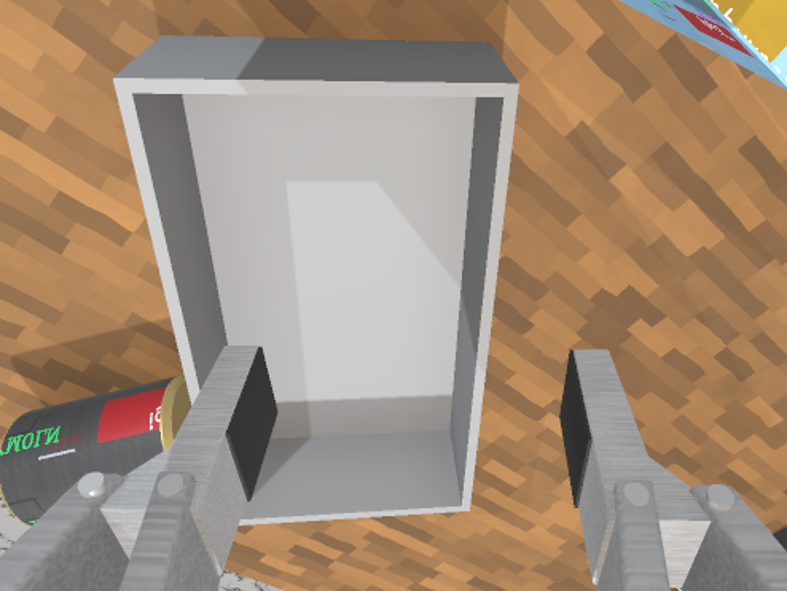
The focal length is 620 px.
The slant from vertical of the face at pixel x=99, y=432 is 28°.
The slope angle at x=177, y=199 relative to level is 90°.
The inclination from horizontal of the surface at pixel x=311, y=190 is 0°.
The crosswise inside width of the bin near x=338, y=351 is 5.9 inches.
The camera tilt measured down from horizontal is 54°.
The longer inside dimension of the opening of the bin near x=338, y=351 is 10.9 inches.
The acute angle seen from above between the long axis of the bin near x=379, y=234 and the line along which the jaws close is 87°.
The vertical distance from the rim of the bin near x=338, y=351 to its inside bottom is 2.6 inches.
